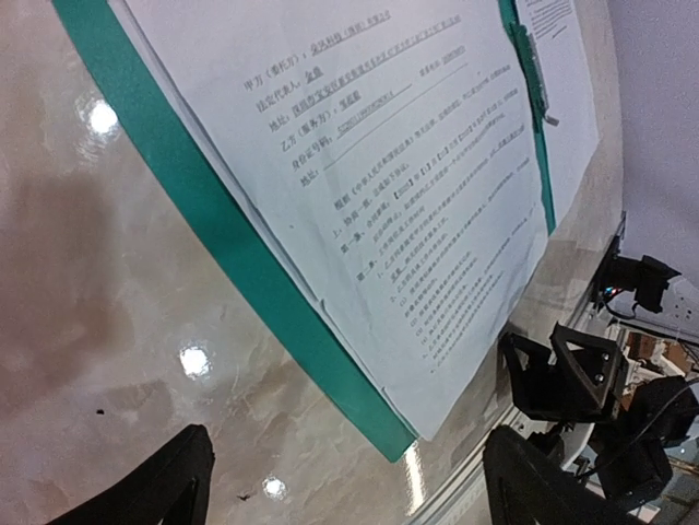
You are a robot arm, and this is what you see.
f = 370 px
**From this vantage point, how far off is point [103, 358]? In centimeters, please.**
10.8 centimetres

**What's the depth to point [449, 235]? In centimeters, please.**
22.3 centimetres

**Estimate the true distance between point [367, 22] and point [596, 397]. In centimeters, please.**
31.2 centimetres

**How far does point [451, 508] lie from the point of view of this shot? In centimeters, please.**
33.7 centimetres

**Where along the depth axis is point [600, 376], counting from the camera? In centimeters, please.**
25.3 centimetres

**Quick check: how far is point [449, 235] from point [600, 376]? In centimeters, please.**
19.1 centimetres

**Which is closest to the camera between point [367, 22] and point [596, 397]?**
point [367, 22]

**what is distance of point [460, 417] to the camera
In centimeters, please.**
29.0 centimetres

